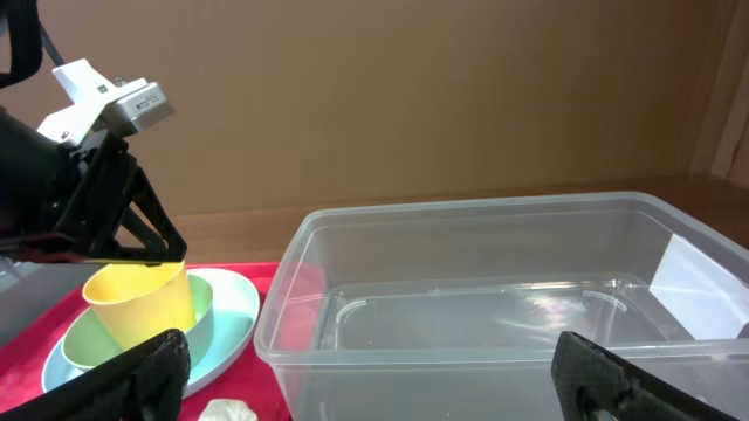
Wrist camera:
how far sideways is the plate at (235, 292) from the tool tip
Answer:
Left: 5.6 inches.
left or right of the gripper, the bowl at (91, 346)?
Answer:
Left.
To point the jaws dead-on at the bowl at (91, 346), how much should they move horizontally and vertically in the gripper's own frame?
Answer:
Left: 9.1 inches, down: 6.4 inches.
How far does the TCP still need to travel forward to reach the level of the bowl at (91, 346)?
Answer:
6.4 inches.
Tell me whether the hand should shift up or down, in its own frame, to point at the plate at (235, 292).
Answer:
Down.
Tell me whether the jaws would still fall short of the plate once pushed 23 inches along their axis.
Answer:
No.
